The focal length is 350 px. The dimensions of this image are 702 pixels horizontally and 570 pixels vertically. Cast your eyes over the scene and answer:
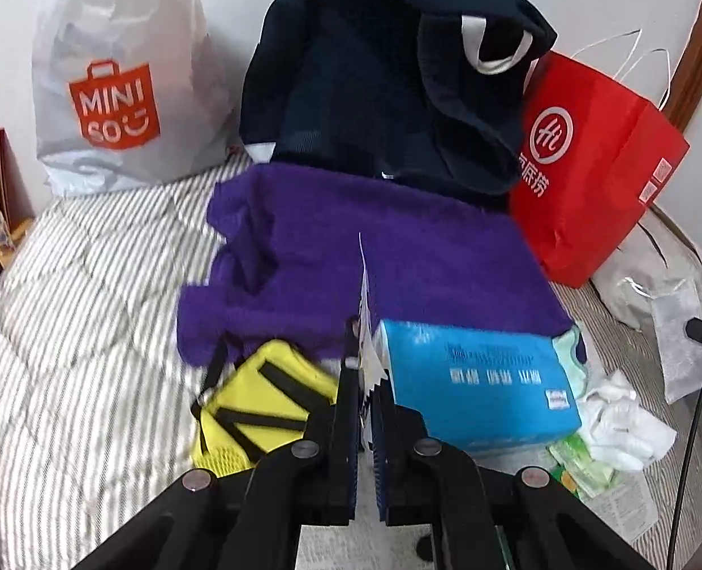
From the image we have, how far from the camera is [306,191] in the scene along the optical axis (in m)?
0.367

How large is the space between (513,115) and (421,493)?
501mm

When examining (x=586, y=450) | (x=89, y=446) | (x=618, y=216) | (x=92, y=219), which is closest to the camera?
(x=89, y=446)

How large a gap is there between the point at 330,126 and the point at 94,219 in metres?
0.292

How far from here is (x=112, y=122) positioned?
9.62 inches

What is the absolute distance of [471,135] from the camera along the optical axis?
15.65 inches

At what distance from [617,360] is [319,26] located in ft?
1.851

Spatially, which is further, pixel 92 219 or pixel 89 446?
pixel 92 219

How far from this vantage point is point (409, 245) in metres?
0.374

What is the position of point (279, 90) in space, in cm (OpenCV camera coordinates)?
(-8.8, -23.7, 37.1)

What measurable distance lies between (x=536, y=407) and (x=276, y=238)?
0.866ft

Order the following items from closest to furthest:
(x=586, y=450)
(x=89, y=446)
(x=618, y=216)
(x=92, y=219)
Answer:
(x=89, y=446), (x=586, y=450), (x=92, y=219), (x=618, y=216)

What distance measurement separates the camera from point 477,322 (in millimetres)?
316

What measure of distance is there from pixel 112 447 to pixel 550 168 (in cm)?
52.9

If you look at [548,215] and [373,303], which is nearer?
[373,303]

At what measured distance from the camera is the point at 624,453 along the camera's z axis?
0.206m

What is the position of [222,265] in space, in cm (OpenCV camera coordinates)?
(-9.6, -1.5, 24.6)

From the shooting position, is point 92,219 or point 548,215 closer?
point 92,219

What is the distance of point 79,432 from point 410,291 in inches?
11.92

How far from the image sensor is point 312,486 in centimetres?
6.8

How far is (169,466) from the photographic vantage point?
0.175 metres

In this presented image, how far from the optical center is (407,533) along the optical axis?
18.0 centimetres

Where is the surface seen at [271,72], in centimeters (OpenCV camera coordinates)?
(-9.7, -25.6, 35.4)
